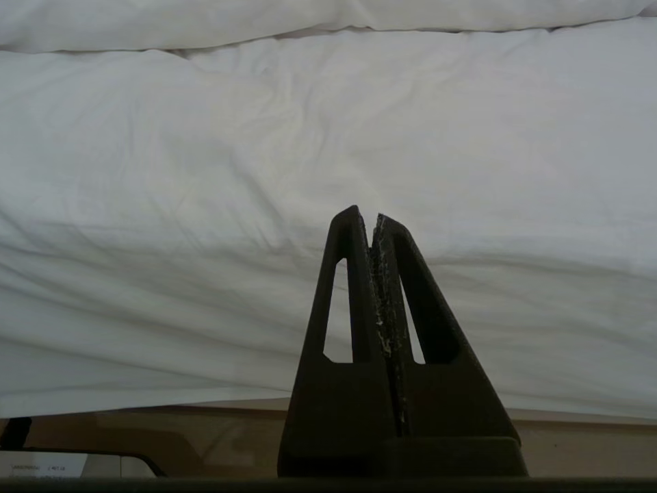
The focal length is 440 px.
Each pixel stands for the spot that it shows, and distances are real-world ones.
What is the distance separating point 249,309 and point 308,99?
0.555 feet

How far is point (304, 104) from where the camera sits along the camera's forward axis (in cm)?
34.2

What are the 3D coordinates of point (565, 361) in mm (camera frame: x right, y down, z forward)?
(196, 95, 357)

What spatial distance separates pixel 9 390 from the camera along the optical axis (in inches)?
17.68

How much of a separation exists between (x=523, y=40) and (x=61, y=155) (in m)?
0.41

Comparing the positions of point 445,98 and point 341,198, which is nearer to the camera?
point 341,198

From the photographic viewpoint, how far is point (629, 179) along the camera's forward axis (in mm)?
310

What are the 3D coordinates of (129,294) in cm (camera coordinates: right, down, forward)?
(-15.4, 3.7, 34.4)

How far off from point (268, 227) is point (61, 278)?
16.8cm

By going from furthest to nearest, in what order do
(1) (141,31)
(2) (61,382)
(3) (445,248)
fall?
1. (2) (61,382)
2. (1) (141,31)
3. (3) (445,248)

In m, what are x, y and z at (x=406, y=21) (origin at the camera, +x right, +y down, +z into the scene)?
(0.072, -0.207, 0.404)

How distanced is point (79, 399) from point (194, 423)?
32.4cm

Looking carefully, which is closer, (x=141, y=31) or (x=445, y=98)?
(x=445, y=98)

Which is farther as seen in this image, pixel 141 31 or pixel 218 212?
pixel 141 31

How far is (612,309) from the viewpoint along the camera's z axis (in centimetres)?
32.2

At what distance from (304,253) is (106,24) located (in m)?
0.26

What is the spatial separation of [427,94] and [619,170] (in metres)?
0.15

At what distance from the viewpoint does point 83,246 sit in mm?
314

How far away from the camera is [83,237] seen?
1.017 feet

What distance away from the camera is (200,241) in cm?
30.7

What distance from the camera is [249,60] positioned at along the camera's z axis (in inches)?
15.48

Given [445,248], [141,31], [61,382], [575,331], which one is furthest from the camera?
[61,382]

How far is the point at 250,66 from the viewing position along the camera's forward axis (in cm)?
38.9
